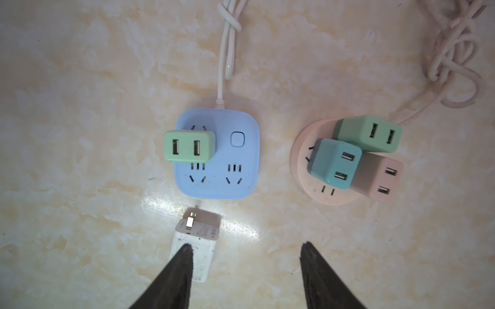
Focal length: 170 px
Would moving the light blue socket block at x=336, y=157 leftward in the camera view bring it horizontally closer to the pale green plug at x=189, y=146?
Yes.
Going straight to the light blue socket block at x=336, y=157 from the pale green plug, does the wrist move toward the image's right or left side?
Right.
